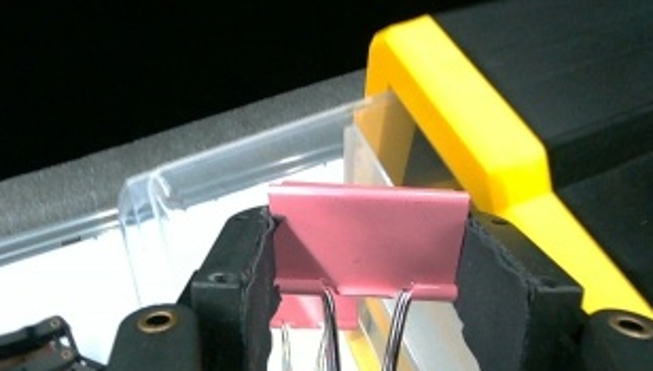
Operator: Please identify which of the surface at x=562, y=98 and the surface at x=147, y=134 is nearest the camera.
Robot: surface at x=562, y=98
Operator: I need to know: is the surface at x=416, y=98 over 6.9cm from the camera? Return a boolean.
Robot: true
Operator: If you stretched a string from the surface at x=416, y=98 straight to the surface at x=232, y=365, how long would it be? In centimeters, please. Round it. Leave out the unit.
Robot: 10
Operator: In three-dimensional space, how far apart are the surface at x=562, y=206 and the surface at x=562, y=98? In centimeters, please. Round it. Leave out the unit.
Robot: 3
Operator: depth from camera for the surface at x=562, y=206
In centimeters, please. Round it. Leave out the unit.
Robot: 11
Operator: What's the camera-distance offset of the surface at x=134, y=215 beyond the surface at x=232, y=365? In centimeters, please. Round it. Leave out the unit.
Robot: 7
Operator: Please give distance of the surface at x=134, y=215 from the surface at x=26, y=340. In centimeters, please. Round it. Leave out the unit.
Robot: 20
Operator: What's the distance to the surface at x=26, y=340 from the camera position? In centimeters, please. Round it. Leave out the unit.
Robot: 27
